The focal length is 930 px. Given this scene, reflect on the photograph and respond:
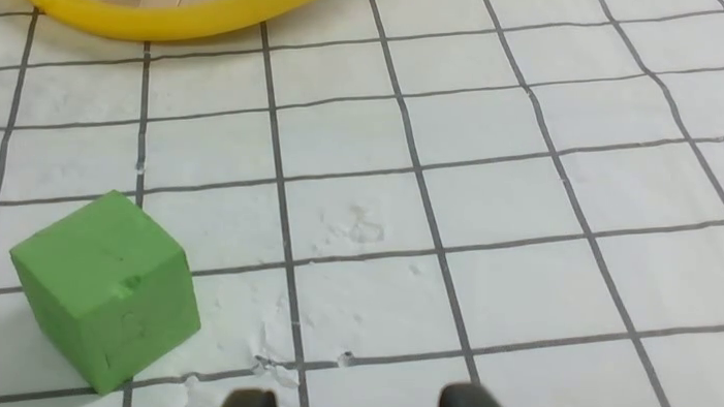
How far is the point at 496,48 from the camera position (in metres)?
0.377

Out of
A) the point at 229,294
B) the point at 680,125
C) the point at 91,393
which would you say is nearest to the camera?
the point at 91,393

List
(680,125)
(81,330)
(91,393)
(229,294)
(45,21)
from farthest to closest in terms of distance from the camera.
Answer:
(45,21), (680,125), (229,294), (91,393), (81,330)

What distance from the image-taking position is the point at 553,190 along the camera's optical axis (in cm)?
31.5

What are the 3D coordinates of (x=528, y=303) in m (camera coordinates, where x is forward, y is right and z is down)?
(0.280, 0.049, 0.030)

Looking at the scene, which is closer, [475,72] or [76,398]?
[76,398]

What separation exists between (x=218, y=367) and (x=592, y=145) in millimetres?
155

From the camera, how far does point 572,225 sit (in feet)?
0.996

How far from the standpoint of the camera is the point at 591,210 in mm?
308

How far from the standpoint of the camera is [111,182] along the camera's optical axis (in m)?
0.319

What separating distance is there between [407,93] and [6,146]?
14.8cm

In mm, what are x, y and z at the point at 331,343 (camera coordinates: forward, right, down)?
(268, -9, 40)

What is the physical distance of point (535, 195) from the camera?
1.029ft

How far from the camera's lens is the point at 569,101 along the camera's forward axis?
351 mm

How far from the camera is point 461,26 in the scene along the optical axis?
0.389 metres

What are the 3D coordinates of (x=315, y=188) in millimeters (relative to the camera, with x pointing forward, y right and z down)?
(316, -16, -5)

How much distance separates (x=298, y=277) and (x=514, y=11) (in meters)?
0.172

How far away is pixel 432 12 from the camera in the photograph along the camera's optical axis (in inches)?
15.63

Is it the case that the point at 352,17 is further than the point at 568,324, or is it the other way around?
the point at 352,17

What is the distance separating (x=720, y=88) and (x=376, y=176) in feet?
0.449

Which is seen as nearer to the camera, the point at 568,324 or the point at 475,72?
the point at 568,324

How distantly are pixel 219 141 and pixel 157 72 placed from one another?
2.01 inches

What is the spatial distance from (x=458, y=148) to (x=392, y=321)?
8.3 centimetres
